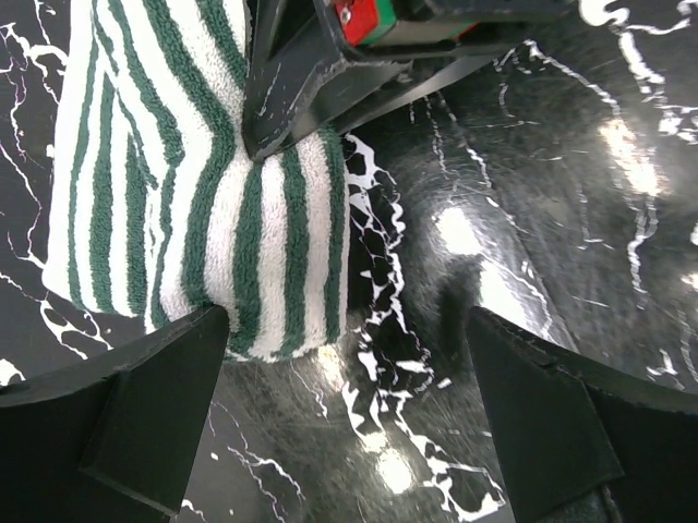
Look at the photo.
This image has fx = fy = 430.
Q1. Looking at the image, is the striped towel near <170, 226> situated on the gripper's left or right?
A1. Looks like left.

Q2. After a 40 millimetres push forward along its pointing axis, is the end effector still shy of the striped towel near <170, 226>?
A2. Nope.

